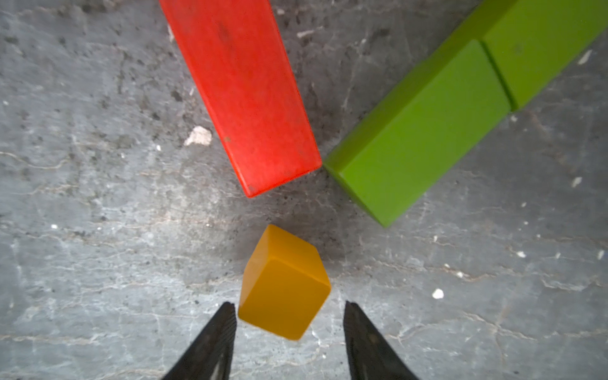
remaining fingertip advance to the red block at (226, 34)?
Answer: Around 0.4 inches to go.
camera to the orange-yellow cube distance pls
Answer: Its depth is about 3.3 inches.
teleop check: sideways distance from claw to the red block?
Answer: From here, 0.8 inches left.
how much to move the arm left or right and up or down so it lines up with the orange-yellow cube
Answer: The move is 0.2 inches left and 0.7 inches up.
From the gripper's perspective, how far above or below its aim is the red block?
Answer: Shift 3.9 inches up to line up.
